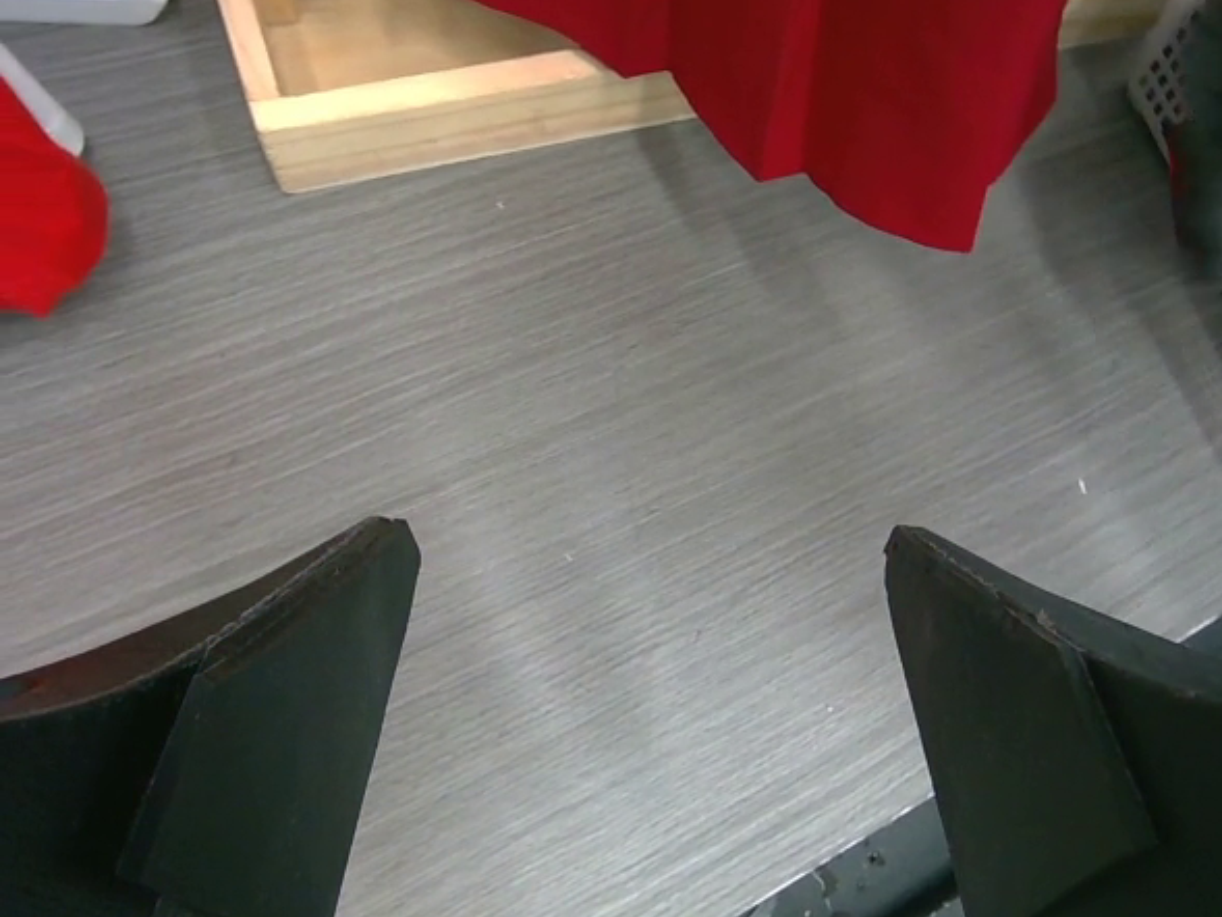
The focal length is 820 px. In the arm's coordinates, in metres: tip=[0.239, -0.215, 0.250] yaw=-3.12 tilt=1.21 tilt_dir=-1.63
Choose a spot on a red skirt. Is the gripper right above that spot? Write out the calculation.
Red skirt: at (882, 69)
Going straight down, the gripper lands at: (547, 648)
Error right in the picture ≈ 0.099 m
Error up in the picture ≈ 0.188 m
Picture right, in the arm's axes = (cos(yaw), sin(yaw)) = (cos(-3.12), sin(-3.12)) = (-1.000, -0.022)
Picture up, in the arm's axes = (-sin(yaw), cos(yaw)) = (0.022, -1.000)
Move = error right × picture right + error up × picture up = 0.099 × (-1.000, -0.022) + 0.188 × (0.022, -1.000) = (-0.095, -0.190) m
Target = tip + move = (0.239, -0.215) + (-0.095, -0.190) = (0.144, -0.405) m
Distance to move = √((-0.095)² + (-0.190)²) = 0.212 m
Lined up (within 0.02 m)? 0.212 ≥ 0.02, so no
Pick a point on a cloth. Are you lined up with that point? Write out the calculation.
Cloth: at (52, 198)
Going straight down, the gripper lands at: (547, 648)
Error right in the picture ≈ -0.194 m
Error up in the picture ≈ 0.152 m
Picture right, in the arm's axes = (cos(yaw), sin(yaw)) = (cos(-3.12), sin(-3.12)) = (-1.000, -0.022)
Picture up, in the arm's axes = (-sin(yaw), cos(yaw)) = (0.022, -1.000)
Move = error right × picture right + error up × picture up = -0.194 × (-1.000, -0.022) + 0.152 × (0.022, -1.000) = (0.197, -0.148) m
Target = tip + move = (0.239, -0.215) + (0.197, -0.148) = (0.436, -0.363) m
Distance to move = √(0.197² + (-0.148)²) = 0.246 m
Lined up (within 0.02 m)? 0.246 ≥ 0.02, so no
